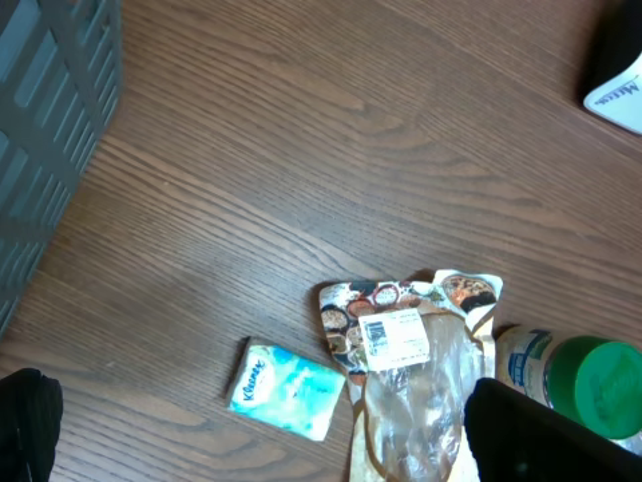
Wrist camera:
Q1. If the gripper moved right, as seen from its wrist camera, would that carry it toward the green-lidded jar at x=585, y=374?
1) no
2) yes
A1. 2) yes

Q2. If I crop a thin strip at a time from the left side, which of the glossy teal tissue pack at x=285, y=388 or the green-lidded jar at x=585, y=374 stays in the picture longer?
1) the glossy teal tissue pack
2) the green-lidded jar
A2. 2) the green-lidded jar

